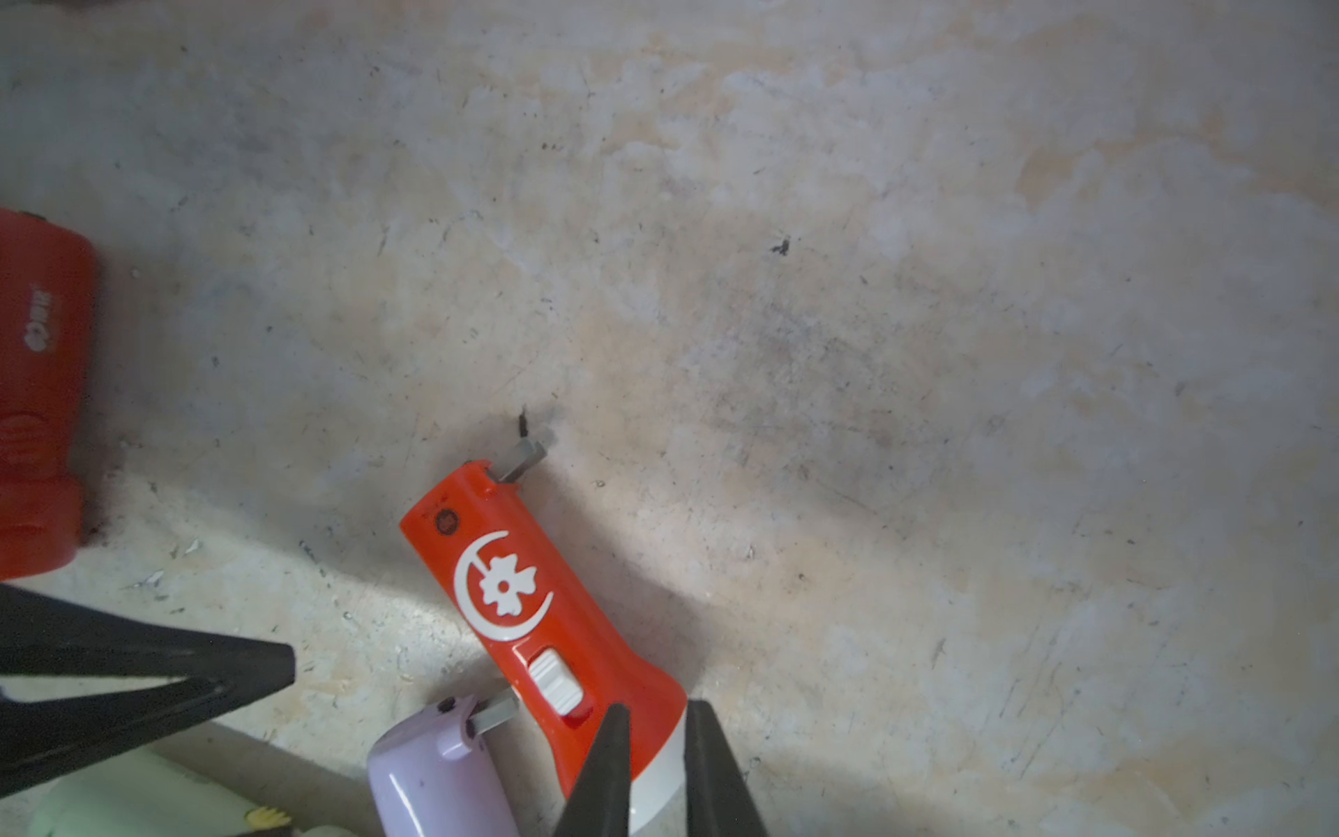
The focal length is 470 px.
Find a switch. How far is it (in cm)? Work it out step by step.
Location: (554, 679)
Edge pixels: (538, 657), (575, 709)
Apparent span = √((575 - 538)² + (709 - 657)²) = 64 px
Physical span ≈ 1.8 cm
Depth = focal length · physical span / apparent span = 470 · 1.8 / 64 = 13.2 cm
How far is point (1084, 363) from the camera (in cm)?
15.7
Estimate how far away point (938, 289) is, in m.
0.159
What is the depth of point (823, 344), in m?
0.164
